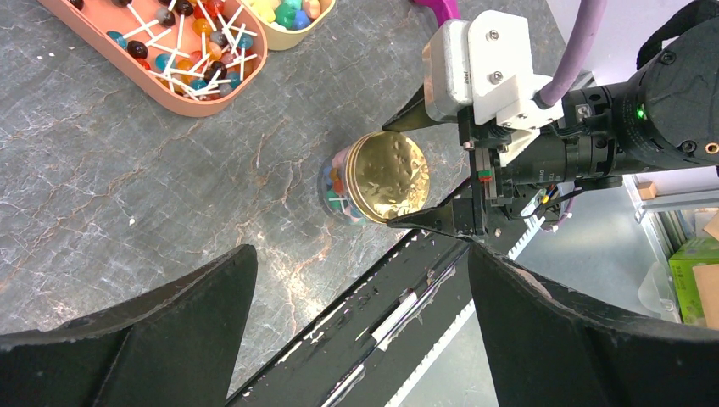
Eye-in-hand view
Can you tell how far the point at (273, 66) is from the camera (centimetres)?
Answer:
35.4 cm.
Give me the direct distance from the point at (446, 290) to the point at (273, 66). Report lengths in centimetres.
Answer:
Looks like 30.9 cm.
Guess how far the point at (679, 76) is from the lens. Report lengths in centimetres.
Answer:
That's 14.2 cm.
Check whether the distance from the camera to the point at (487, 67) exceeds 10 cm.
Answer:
yes
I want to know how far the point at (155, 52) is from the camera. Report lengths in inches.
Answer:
Maybe 11.5 in.
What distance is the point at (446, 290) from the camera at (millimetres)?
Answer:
Estimated at 433 mm.
